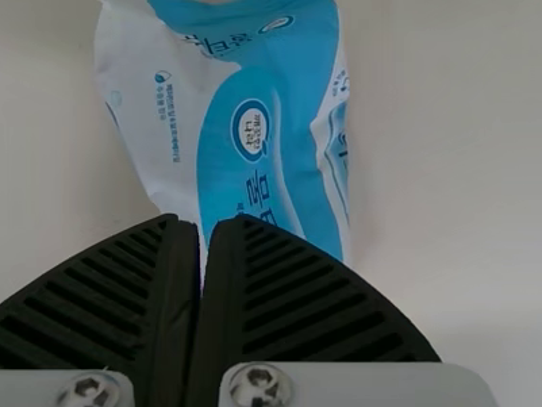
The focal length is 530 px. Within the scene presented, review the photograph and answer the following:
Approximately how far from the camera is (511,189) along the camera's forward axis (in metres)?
0.234

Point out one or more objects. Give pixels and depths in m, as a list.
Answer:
- wet wipes pack (262, 118): 0.166 m

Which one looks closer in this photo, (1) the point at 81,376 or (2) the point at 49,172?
(1) the point at 81,376

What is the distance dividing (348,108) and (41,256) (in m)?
0.149

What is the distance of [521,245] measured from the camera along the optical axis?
24.1cm

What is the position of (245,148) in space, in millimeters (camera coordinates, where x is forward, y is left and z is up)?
(161, 8, 17)

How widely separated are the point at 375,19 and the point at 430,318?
5.34 inches

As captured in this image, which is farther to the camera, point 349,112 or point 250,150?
point 349,112

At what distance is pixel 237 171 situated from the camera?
0.524ft

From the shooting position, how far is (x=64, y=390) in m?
0.064

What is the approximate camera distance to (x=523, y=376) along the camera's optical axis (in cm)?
25.9

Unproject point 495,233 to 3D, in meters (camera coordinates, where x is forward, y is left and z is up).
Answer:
(0.239, -0.099, -0.013)

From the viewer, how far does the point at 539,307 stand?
0.820 feet

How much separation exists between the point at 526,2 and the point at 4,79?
0.214m

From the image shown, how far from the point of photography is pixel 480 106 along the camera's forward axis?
223 millimetres

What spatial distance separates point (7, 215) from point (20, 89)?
0.056m

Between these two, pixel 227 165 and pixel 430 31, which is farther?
pixel 430 31

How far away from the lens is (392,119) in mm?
222
